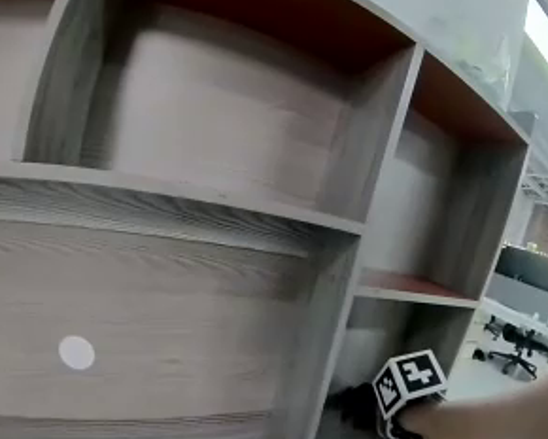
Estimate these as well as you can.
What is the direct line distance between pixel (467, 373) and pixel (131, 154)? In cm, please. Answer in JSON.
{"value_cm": 290}
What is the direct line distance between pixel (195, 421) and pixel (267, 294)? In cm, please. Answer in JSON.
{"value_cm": 24}
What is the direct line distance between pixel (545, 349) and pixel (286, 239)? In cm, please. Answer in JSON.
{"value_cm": 339}
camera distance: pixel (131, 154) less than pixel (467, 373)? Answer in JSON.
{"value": true}
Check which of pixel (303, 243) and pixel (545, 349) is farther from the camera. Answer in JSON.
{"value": "pixel (545, 349)"}
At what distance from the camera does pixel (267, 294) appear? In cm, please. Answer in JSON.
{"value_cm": 41}
